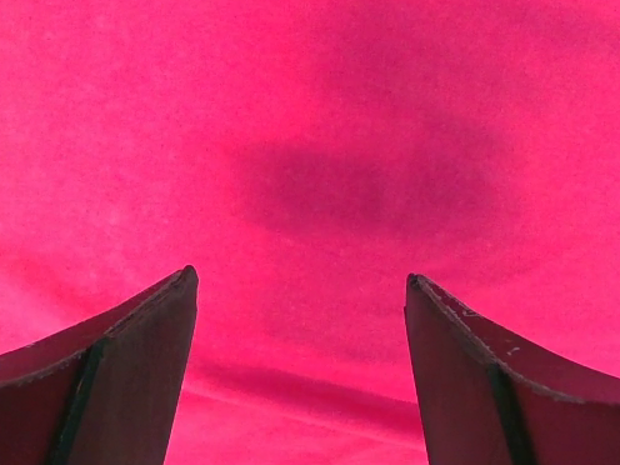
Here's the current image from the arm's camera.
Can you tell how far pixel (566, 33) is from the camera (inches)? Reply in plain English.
The camera is separated from pixel (566, 33) by 7.1in.
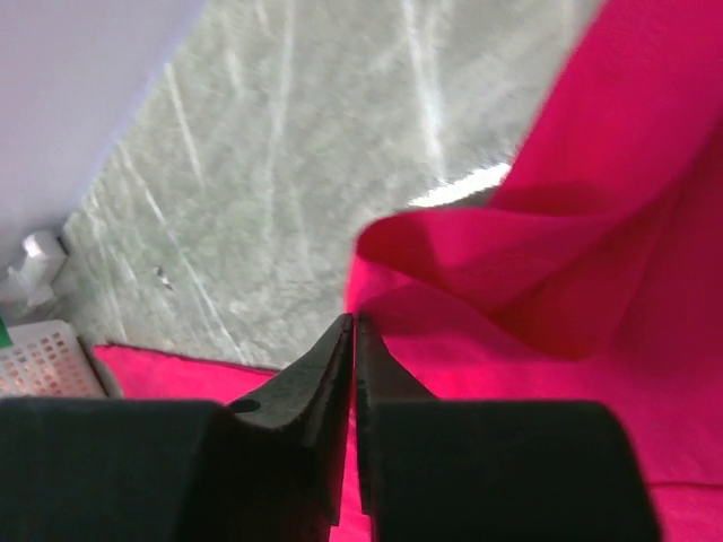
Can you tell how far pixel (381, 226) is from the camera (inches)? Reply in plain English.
The camera is separated from pixel (381, 226) by 5.8in.
